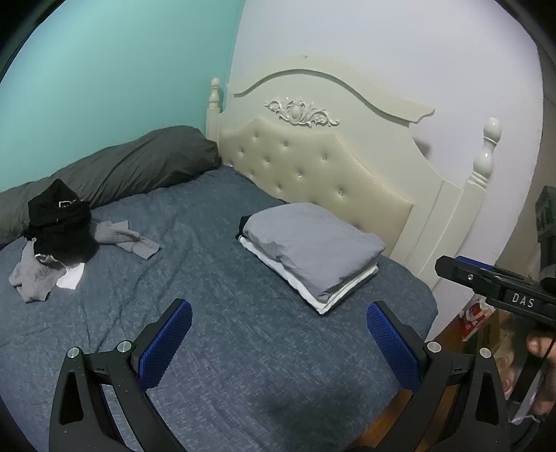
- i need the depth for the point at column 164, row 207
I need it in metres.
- about 0.774 metres
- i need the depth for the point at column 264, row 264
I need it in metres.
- about 0.596 metres
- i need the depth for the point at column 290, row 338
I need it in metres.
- about 0.413 metres
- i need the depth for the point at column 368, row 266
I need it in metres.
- about 0.502 metres
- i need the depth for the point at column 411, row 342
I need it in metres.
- about 0.070 metres
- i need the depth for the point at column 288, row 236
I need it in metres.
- about 0.523 metres
